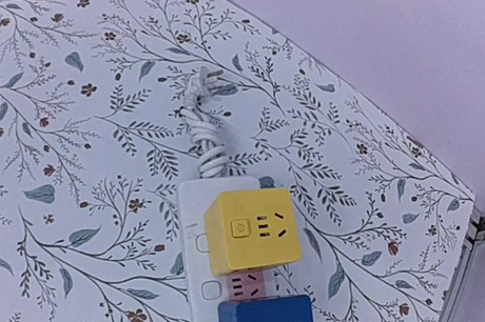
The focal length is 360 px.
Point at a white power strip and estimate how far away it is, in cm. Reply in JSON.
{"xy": [207, 289], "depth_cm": 29.6}
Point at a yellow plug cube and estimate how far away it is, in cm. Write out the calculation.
Pixel: (251, 226)
Endpoints: (244, 190), (257, 267)
Apparent size = √((257 − 244)² + (267 − 190)²) = 78 px
Real size ≈ 5.8 cm
Depth = focal length × real size ÷ apparent size = 360 × 5.8 ÷ 78 = 26.8 cm
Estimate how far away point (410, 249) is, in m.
0.401
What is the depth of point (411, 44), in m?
0.358
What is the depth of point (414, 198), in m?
0.428
